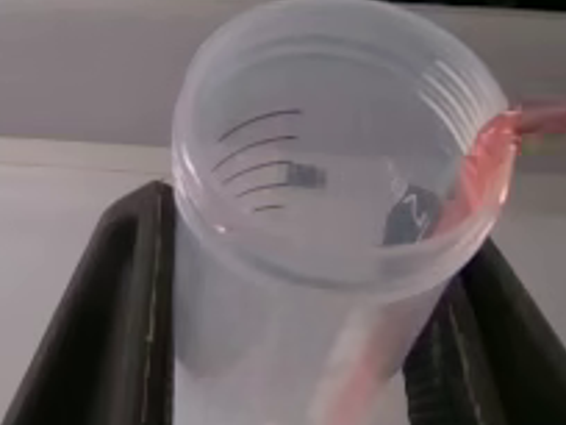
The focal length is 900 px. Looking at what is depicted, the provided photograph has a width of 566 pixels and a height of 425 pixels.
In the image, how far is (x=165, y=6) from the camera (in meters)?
1.08

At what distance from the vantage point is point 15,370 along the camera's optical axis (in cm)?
99.8

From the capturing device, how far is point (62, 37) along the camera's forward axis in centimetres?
108.9

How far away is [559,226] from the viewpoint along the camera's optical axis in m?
0.89

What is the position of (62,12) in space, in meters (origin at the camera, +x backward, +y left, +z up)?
(-1.079, 0.269, 0.242)

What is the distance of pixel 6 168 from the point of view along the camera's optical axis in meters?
0.90

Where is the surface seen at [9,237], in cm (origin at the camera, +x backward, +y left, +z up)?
(-92.4, 28.9, -2.6)

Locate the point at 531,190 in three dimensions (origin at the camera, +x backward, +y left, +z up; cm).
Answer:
(-90.4, -23.9, 2.0)

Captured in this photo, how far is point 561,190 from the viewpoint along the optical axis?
2.980 feet

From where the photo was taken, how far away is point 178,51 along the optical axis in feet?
3.59

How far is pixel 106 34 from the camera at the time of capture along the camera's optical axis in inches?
42.84

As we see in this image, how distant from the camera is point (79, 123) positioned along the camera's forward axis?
1123 mm
